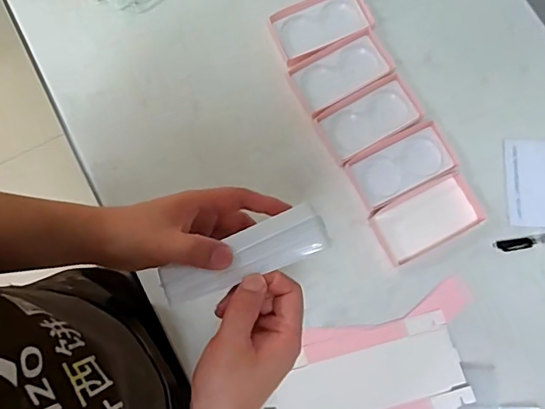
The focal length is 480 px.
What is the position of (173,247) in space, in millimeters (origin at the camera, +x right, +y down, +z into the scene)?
(-75, 33, 364)

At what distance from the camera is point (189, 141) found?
71.8cm

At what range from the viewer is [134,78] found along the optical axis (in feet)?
2.454

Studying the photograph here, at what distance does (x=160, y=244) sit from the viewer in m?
0.364

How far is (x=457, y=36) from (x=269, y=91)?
0.308m

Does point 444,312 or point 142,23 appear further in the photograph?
point 142,23

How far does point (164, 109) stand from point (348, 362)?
0.453 m

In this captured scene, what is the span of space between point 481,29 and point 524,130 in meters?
0.172

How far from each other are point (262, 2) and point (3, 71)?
4.825ft

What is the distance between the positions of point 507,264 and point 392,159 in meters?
0.215

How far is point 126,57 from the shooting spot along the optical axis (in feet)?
2.463

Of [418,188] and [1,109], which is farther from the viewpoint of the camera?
[1,109]

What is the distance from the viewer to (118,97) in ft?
2.450

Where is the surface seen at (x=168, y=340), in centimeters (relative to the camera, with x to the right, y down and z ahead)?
(-14.1, 18.5, 64.9)

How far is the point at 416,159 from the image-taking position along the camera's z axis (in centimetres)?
68.7

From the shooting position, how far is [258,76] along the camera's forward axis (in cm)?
72.2

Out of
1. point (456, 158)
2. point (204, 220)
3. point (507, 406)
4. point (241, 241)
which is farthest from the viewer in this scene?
point (456, 158)

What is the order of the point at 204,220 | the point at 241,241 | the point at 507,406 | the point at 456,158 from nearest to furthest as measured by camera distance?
the point at 241,241
the point at 204,220
the point at 507,406
the point at 456,158

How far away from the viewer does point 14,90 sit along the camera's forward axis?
182.3 cm

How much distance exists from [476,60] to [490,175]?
7.14 inches

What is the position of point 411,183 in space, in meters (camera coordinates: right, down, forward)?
(0.198, -0.029, 0.681)

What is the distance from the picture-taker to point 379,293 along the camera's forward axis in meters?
0.655

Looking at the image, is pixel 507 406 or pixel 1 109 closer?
pixel 507 406
